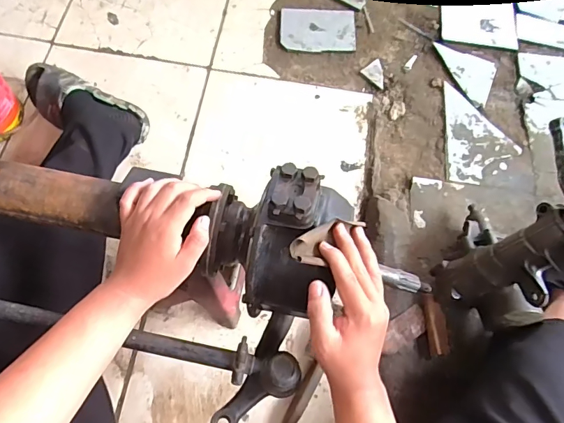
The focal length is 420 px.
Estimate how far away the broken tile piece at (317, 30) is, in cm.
107.8
